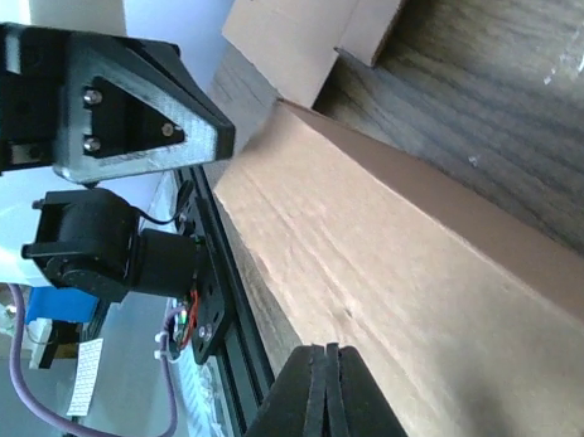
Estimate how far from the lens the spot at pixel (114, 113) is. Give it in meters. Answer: about 0.223 meters
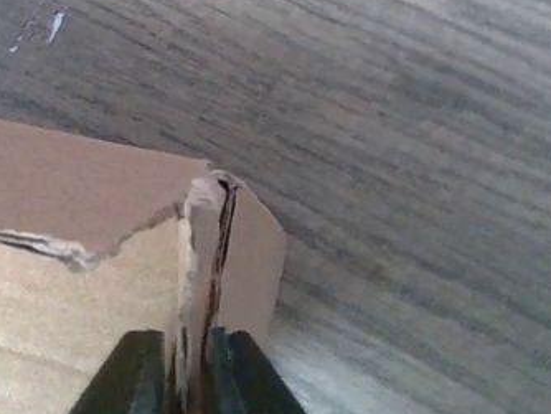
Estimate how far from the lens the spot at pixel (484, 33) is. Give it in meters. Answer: about 0.199 meters
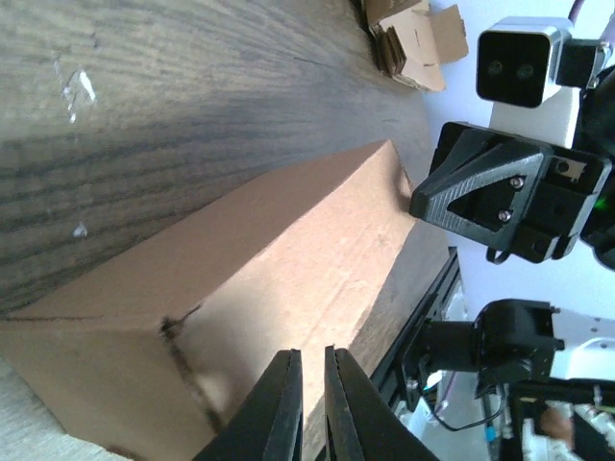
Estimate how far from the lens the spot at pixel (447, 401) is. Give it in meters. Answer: about 0.555 meters
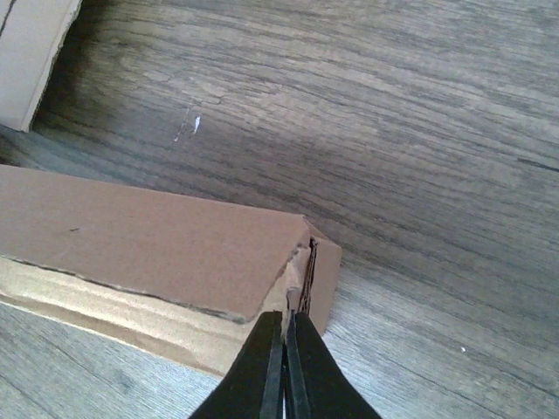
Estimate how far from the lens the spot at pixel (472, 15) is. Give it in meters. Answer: about 0.190 meters
